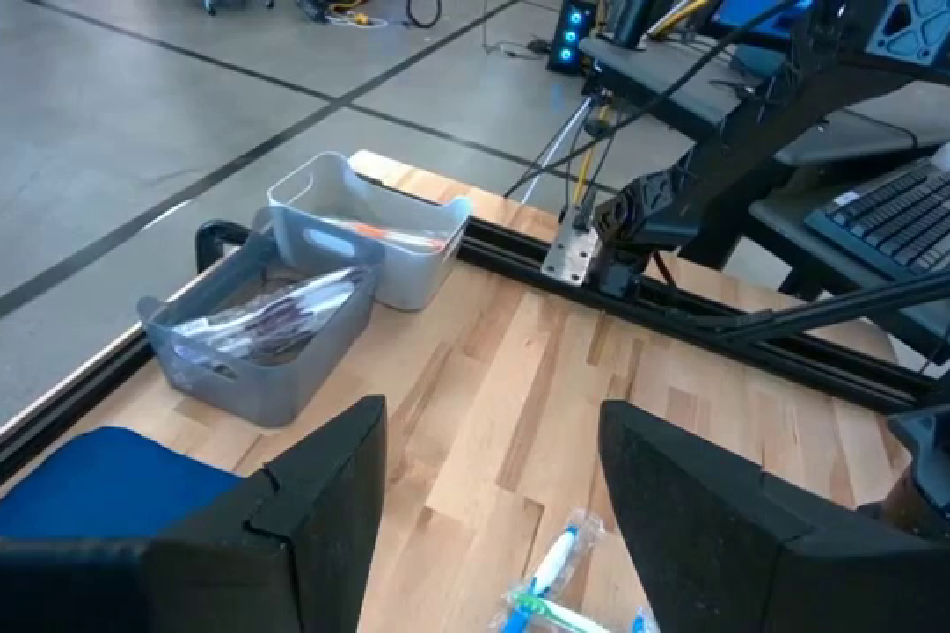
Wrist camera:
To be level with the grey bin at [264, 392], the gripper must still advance 0.29m.
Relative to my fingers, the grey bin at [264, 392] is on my left.
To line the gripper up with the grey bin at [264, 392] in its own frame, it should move 0.15m left and 0.14m down.
